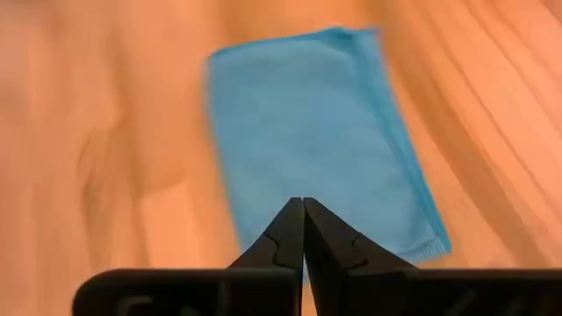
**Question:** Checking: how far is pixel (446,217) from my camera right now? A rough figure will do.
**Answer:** Its depth is about 0.21 m.

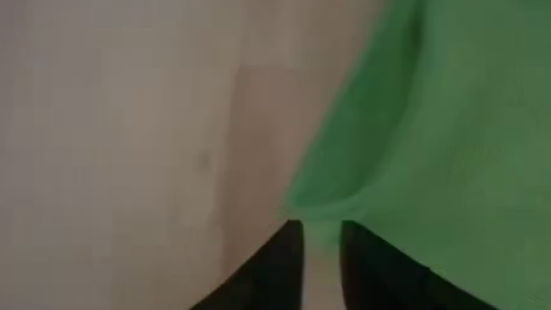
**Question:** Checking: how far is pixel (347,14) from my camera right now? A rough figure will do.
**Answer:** Its depth is about 0.19 m.

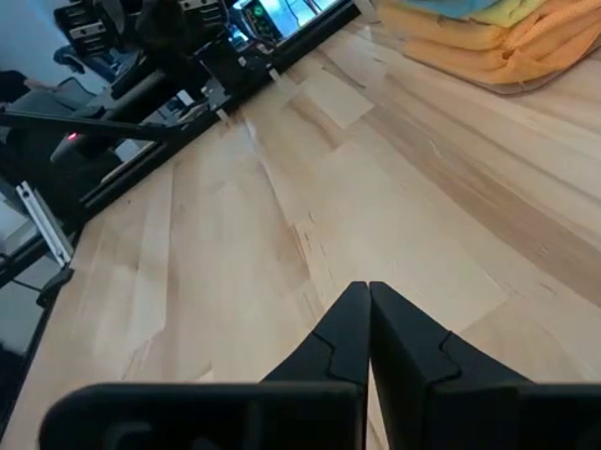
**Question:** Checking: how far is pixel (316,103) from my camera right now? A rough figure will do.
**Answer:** Its depth is about 0.52 m.

